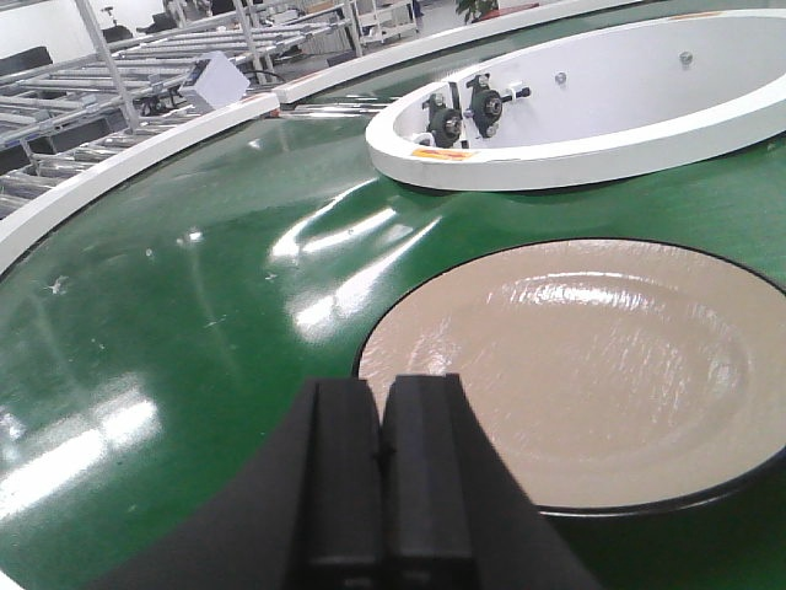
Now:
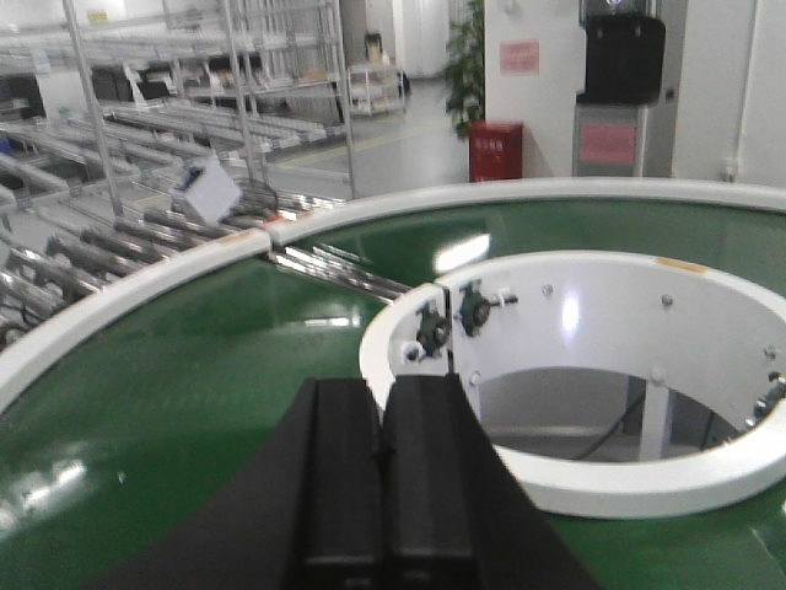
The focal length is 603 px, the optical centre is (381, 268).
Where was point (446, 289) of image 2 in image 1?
[452, 83]
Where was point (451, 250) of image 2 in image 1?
[459, 71]
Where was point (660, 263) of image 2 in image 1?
[674, 20]
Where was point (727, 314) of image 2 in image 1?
[748, 47]
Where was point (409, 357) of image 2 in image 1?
[421, 143]
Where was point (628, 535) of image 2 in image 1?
[640, 184]
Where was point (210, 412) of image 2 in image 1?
[229, 207]
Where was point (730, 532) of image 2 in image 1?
[749, 162]
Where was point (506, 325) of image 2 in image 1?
[522, 121]
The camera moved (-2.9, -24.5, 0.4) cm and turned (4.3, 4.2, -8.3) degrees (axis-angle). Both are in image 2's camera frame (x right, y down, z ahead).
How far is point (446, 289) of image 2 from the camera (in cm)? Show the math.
Same point in image 1: (452, 83)
Lens distortion: small
Without the rotation = (452, 83) rotated by (-4.3, -4.2, 8.3) degrees = (429, 141)
Parallax in y = 141 - 289 = -148 px
Pixels from centre = 141 - 268 = -127 px
Depth = (focal length * move down - pixels from centre * move ahead) / parallax = (603 * (-24.5) - (-127) * 0.4) / (-148) = (-14773.5 - (-50.8)) / (-148) = -14722.7 / (-148) = 99.5 cm
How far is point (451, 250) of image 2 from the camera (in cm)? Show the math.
Same point in image 1: (459, 71)
Lens distortion: small
Without the rotation = (459, 71) rotated by (-4.3, -4.2, 8.3) degrees = (437, 131)
Parallax in y = 131 - 250 = -119 px
Pixels from centre = 131 - 268 = -137 px
Depth = (focal length * move down - pixels from centre * move ahead) / parallax = (603 * (-24.5) - (-137) * 0.4) / (-119) = (-14773.5 - (-54.8)) / (-119) = -14718.7 / (-119) = 123.7 cm
